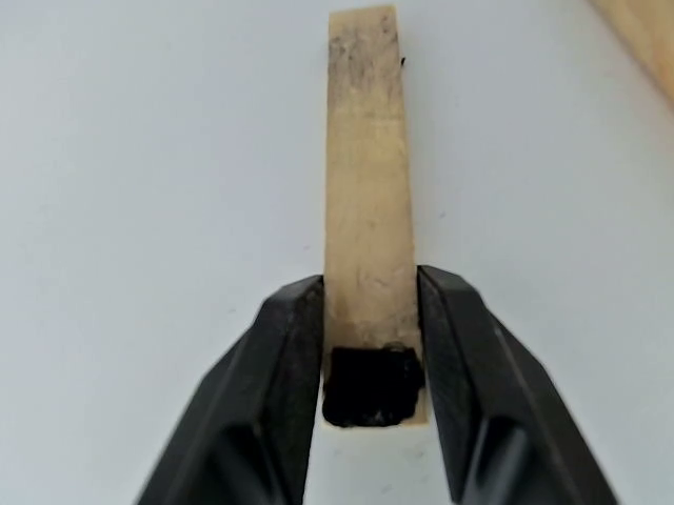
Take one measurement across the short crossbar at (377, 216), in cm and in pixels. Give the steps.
Actual size: about 2.6 cm
Endpoints: (325, 220), (411, 214)
Size in pixels = sqrt((411 - 325)^2 + (220 - 214)^2) = 86 px
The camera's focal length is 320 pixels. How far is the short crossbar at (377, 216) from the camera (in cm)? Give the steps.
Depth = focal length * actual size / size in pixels = 320 * 2.6 / 86 = 9.7 cm
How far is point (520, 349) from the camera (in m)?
0.06
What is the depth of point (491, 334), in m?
0.06
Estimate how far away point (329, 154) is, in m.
0.10
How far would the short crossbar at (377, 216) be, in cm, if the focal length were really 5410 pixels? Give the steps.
Depth = focal length * actual size / size in pixels = 5410 * 2.6 / 86 = 163.6 cm
